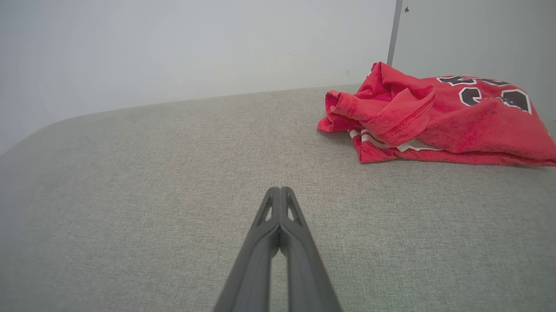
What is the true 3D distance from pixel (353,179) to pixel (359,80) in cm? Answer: 48.2 cm.
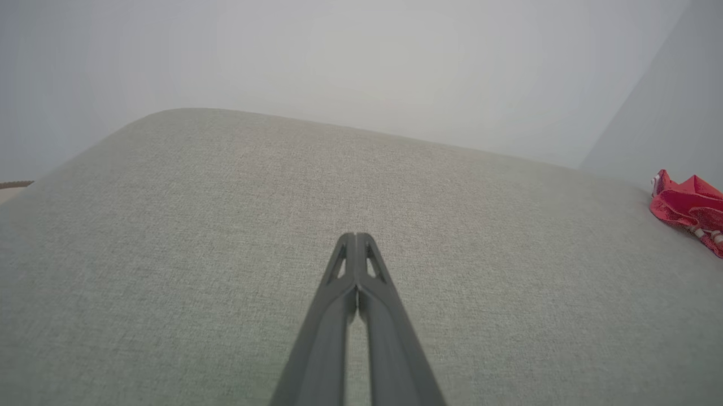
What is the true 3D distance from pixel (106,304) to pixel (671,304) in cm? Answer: 48.0 cm.
